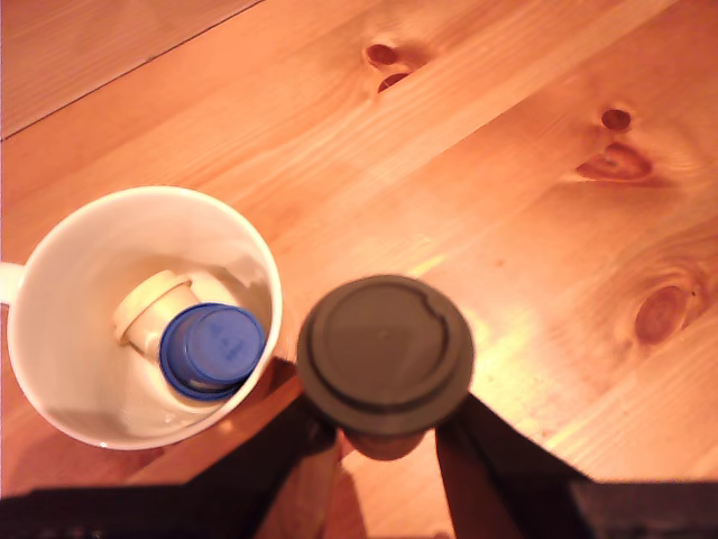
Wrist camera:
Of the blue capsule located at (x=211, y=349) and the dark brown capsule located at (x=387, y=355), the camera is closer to the dark brown capsule.
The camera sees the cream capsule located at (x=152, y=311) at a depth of nineteen centimetres.
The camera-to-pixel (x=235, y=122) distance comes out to twenty-six centimetres.
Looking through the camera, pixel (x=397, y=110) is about twenty-seven centimetres away.
